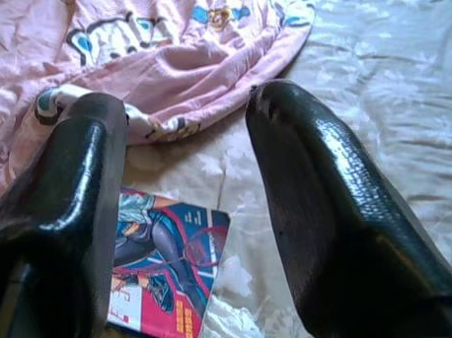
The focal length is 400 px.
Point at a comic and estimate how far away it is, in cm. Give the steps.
Location: (170, 241)
Edges: (143, 335), (176, 202)
Size in pixels = sqrt((176 - 143)**2 + (335 - 202)**2) = 137 px
Physical size ~ 14.1 cm
Distance = focal length * physical size / size in pixels = 400 * 14.1 / 137 = 41.2 cm
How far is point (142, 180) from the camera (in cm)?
47.8
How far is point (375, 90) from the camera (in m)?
0.61
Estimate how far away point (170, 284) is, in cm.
37.9
